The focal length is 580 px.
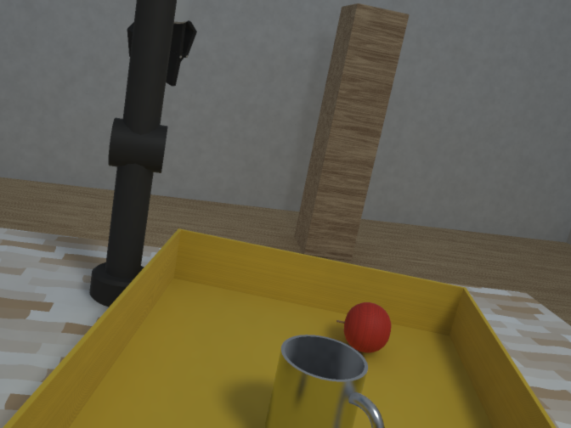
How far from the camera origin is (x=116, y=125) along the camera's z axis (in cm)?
64.9

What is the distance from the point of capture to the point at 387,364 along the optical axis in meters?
0.687

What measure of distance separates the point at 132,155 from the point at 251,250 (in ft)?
0.724

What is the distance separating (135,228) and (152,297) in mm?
86

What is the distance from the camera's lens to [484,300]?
981 millimetres

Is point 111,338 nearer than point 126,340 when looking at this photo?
Yes

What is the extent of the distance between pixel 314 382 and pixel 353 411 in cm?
5.1

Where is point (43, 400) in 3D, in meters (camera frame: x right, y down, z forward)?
(-0.171, 0.132, 0.403)

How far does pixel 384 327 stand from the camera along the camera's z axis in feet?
2.232

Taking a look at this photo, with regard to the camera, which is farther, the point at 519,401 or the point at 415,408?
the point at 415,408

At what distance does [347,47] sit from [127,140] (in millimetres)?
2314

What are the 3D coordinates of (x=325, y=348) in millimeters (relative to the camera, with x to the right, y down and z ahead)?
(36, 122, 524)

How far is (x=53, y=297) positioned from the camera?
0.689 m

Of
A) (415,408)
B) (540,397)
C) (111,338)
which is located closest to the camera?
(111,338)

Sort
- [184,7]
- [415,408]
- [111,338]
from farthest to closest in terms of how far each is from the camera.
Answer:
1. [184,7]
2. [415,408]
3. [111,338]

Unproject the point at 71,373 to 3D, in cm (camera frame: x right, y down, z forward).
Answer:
(-16.9, 12.6, 45.2)

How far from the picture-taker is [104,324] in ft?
1.694

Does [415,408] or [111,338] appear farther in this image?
[415,408]

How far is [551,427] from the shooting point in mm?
486

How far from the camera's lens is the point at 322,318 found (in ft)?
2.543

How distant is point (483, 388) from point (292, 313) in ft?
0.828

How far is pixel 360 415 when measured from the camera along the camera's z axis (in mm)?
574

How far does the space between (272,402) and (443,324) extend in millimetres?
385
